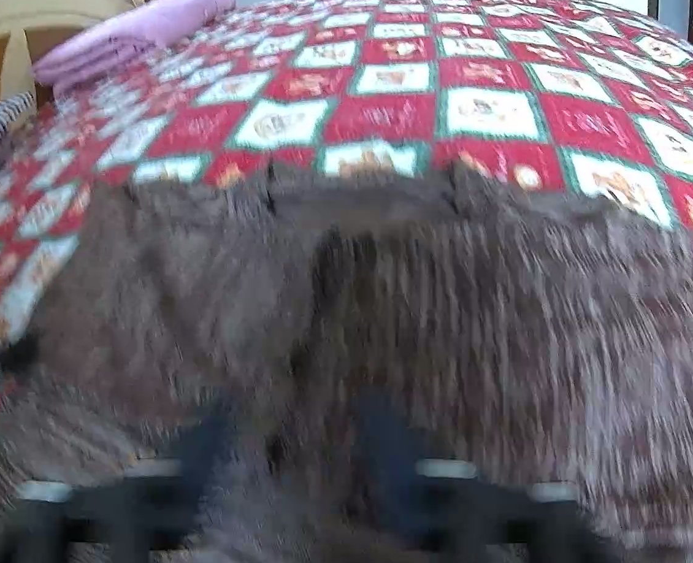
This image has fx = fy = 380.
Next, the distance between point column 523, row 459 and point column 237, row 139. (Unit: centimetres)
Approximately 33.3 cm.

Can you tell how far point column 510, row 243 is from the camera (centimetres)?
Depth: 17.2 cm.

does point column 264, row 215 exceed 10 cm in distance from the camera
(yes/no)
Yes.

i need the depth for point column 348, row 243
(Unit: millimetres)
The camera is 197 mm from point column 348, row 243.

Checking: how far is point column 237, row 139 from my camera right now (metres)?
0.326 m or so.

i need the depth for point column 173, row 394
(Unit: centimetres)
16.7 cm.

